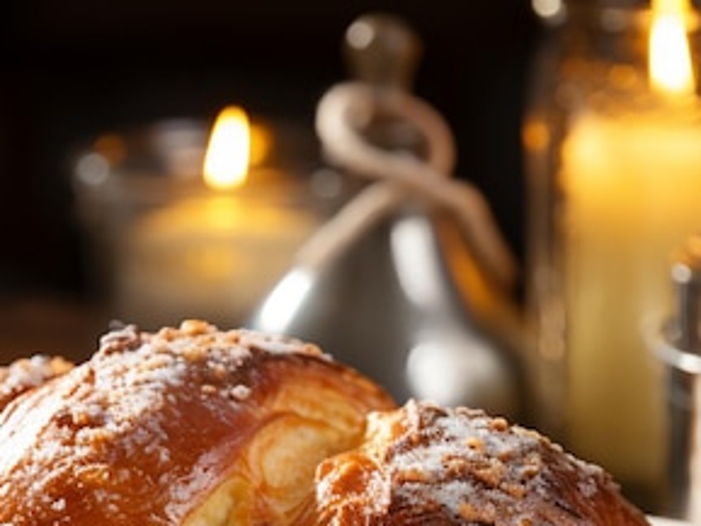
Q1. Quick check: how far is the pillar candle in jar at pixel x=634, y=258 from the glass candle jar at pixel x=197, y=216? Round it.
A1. 14 cm

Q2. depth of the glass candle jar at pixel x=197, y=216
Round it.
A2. 108 cm

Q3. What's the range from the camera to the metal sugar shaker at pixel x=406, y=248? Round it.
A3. 100 cm

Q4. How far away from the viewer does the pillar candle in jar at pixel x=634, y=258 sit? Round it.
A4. 101 cm

